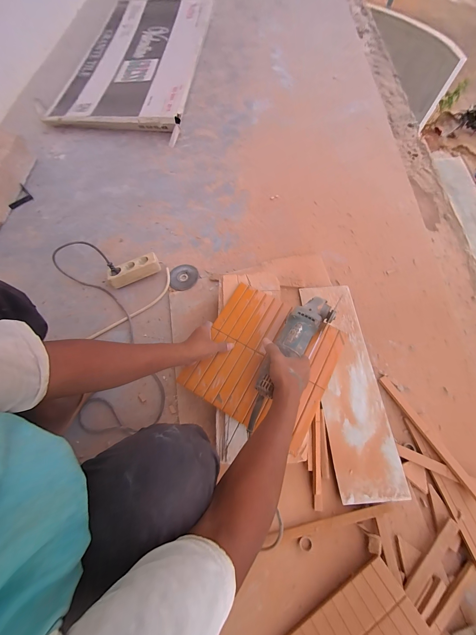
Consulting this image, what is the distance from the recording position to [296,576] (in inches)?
18.73

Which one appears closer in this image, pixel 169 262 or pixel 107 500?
pixel 107 500

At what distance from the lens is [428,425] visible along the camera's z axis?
576 mm

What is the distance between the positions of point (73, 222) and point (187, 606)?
103.4 centimetres

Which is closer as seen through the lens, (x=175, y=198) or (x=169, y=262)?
(x=169, y=262)

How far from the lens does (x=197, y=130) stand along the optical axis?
1068 mm

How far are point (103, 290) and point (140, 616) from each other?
74.8 centimetres

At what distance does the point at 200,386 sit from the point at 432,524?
0.590 metres

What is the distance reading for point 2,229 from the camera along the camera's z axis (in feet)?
2.723

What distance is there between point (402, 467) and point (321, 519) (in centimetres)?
21.9

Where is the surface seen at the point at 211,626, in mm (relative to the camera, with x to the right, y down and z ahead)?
(-22, 258, 194)

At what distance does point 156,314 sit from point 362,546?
2.434 ft

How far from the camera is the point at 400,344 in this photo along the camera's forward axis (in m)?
0.676

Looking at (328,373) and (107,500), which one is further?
(328,373)

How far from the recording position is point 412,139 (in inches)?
41.67

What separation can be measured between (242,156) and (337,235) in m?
0.558

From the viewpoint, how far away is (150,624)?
164 mm

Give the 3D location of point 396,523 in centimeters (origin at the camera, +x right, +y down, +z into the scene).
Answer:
(35.3, 45.8, 51.4)

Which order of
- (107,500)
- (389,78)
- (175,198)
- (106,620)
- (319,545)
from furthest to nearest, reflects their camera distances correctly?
(389,78)
(175,198)
(319,545)
(107,500)
(106,620)

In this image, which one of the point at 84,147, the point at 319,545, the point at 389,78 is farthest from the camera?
the point at 389,78

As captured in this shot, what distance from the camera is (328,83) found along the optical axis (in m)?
1.258

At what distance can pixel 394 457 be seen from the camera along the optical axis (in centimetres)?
53.9

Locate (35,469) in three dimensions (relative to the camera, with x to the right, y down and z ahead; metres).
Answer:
(-0.219, 0.164, 0.250)
